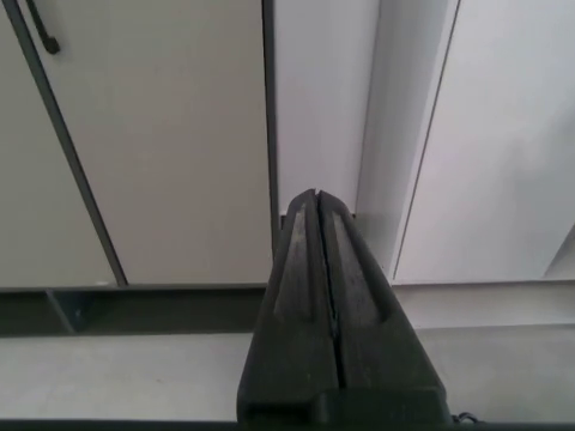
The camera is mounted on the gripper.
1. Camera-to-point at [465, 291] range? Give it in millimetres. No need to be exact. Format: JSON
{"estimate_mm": 685}
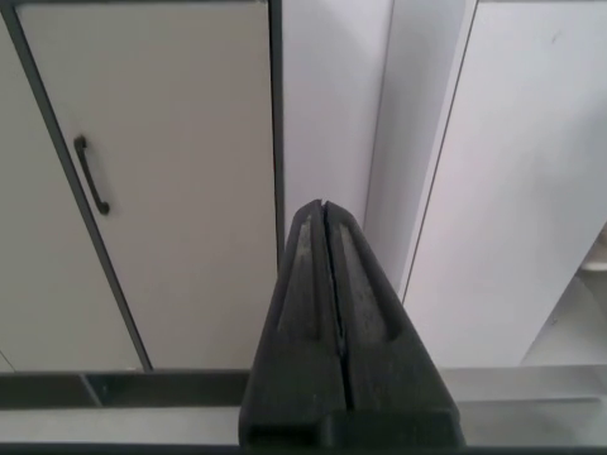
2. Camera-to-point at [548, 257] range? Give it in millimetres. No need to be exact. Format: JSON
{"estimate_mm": 577}
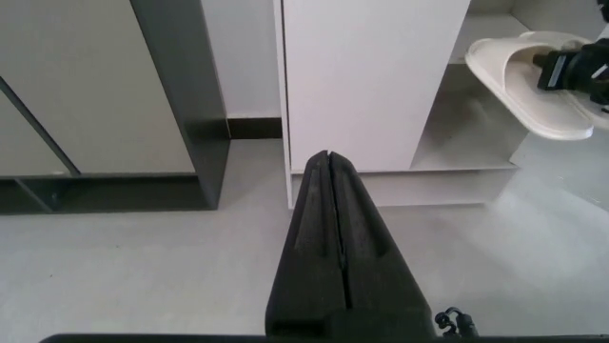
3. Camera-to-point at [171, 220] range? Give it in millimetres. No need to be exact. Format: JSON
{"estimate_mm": 698}
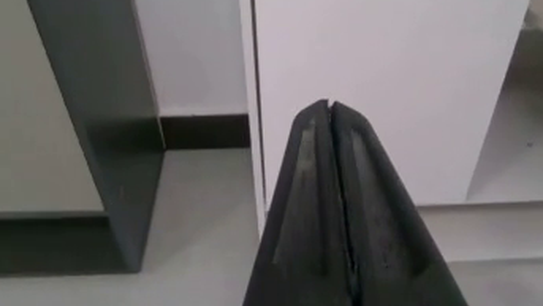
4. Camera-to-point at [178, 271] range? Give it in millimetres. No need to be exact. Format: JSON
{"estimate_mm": 701}
